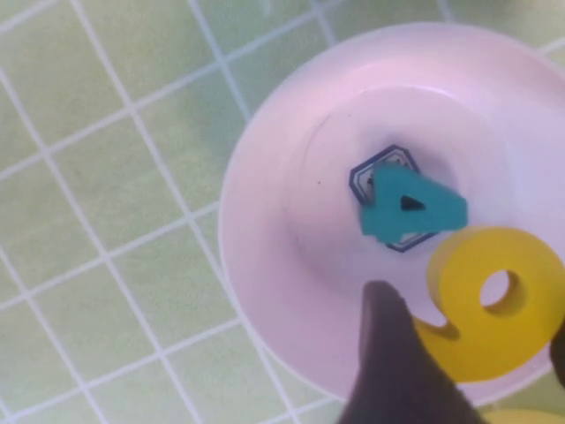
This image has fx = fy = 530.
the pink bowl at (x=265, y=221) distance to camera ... 7.9 in
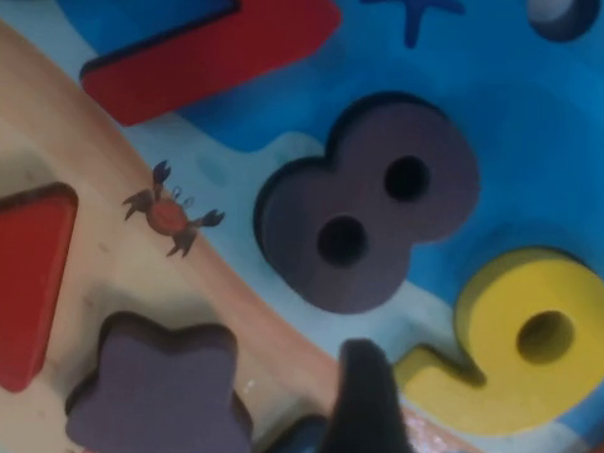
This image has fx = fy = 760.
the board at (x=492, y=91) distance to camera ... 5.4 in
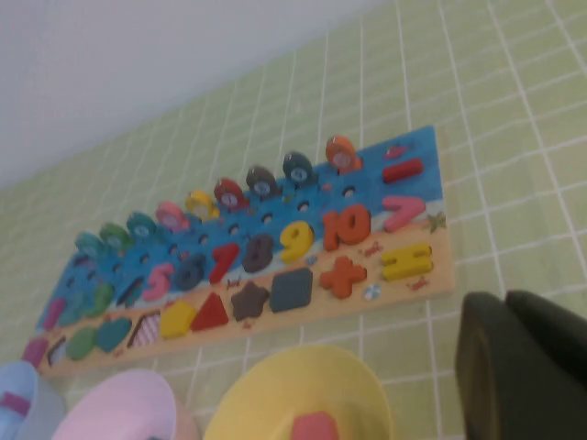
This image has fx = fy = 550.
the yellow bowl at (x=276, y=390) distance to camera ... 14.3 in
